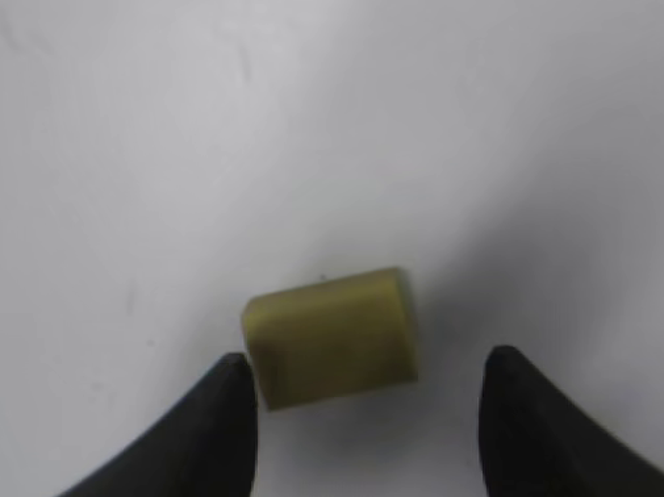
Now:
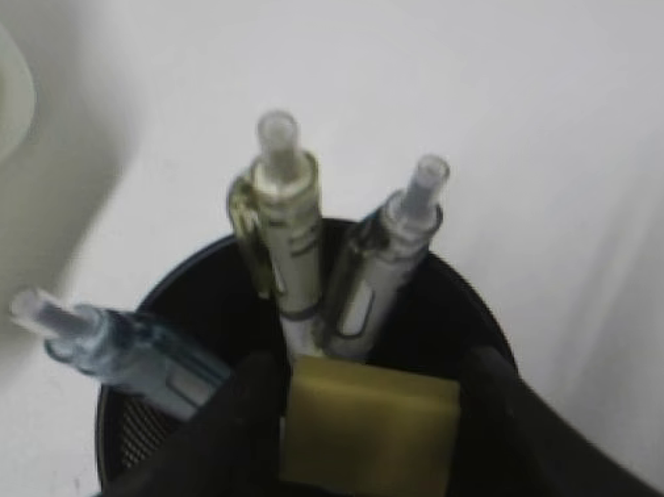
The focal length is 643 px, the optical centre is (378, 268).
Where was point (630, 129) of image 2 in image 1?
out of view
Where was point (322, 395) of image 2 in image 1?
moved
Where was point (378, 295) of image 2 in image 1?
moved
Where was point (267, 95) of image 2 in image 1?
out of view
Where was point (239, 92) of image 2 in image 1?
out of view
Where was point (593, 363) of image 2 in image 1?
out of view
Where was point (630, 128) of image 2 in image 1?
out of view
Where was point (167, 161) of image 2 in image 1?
out of view
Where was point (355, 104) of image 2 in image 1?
out of view
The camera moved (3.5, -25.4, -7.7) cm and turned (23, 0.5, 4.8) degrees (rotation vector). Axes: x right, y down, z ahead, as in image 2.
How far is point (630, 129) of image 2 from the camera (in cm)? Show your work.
Same point in image 1: out of view, so can't triangulate
Depth by eye ≈ 21.6 cm
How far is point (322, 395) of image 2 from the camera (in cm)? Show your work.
Same point in image 1: it moved, so can't triangulate
Depth by eye ≈ 10.5 cm
